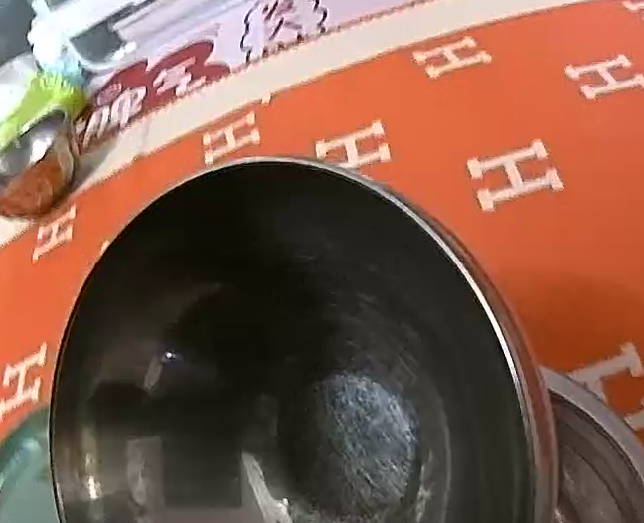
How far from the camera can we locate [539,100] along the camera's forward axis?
0.366 meters

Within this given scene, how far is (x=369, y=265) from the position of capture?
138 mm

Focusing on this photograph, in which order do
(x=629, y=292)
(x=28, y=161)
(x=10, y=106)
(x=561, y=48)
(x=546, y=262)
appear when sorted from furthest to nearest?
(x=10, y=106), (x=28, y=161), (x=561, y=48), (x=546, y=262), (x=629, y=292)

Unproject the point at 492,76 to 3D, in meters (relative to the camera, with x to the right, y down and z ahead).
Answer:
(0.109, -0.133, 0.400)

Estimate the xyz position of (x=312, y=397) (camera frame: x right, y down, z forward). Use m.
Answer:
(-0.003, 0.036, 0.159)

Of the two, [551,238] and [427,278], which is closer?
[427,278]

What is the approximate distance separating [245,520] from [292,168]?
3.70 inches

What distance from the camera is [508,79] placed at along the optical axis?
0.392 meters

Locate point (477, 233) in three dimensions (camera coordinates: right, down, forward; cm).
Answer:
(7.9, -1.6, 30.7)

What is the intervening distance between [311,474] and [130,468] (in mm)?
51

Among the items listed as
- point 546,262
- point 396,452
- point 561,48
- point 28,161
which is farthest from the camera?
point 28,161

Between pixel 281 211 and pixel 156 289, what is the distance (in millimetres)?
39

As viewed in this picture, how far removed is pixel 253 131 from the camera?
18.00 inches

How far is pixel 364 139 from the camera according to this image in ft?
1.304

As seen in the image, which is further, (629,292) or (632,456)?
(629,292)

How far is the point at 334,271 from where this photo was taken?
0.474 ft

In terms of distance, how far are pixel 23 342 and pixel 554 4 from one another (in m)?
0.481

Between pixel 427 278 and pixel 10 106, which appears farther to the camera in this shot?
pixel 10 106

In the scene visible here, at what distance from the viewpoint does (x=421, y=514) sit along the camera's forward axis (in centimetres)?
13.6

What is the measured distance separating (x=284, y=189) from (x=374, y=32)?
416 millimetres

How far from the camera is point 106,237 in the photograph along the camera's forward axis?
448 mm

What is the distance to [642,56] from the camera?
0.367 meters

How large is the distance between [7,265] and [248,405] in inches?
17.04
